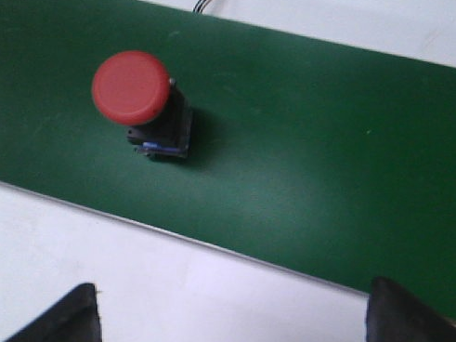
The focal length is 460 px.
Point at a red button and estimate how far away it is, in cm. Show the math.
Location: (131, 81)
Endpoints: (92, 87), (169, 87)
Span in pixels = 169 - 92 = 77 px
Physical span: about 3.6 cm
Depth = focal length * physical span / span in pixels = 460 * 3.6 / 77 = 21.5 cm
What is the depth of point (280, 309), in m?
0.329
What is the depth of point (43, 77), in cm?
30.8
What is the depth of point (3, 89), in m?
0.310
